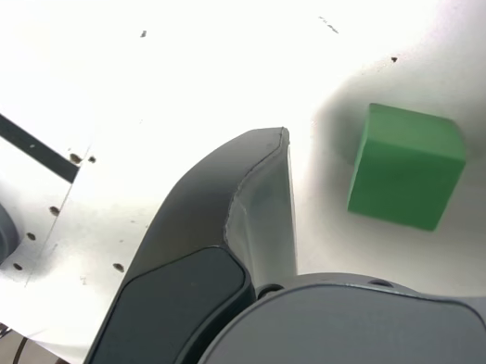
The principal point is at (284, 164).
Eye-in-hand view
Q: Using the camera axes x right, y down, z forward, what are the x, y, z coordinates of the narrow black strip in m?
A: (-0.157, 0.006, 0.256)
